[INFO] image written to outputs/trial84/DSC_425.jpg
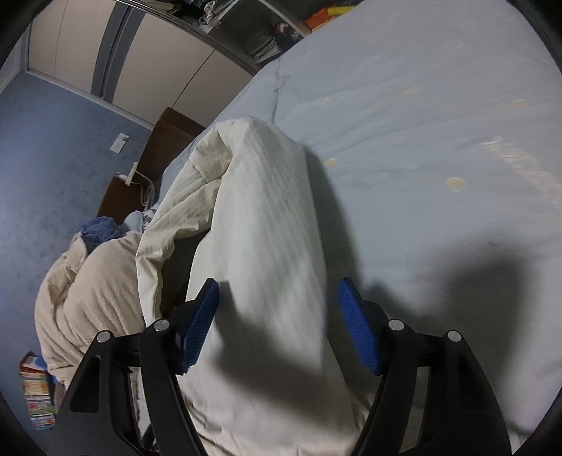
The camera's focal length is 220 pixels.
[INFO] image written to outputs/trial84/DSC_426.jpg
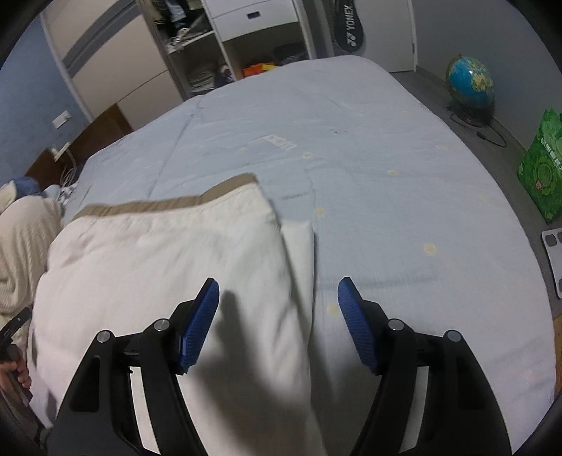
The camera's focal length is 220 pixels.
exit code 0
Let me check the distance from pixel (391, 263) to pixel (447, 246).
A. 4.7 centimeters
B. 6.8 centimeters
B
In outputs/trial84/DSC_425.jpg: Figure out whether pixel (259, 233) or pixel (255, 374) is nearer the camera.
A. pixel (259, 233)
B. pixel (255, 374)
B
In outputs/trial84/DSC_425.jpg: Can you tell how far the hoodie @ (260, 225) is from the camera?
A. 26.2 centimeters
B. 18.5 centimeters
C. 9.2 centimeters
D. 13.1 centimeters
D
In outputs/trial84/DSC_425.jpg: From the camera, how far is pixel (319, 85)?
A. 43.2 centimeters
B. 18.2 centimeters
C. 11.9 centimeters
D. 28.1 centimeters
D
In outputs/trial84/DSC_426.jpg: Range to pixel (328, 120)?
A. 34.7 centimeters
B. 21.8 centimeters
A
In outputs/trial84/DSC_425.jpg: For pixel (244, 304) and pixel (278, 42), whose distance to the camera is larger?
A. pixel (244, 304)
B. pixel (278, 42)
B
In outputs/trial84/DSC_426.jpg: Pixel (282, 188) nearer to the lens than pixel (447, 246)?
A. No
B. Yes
A
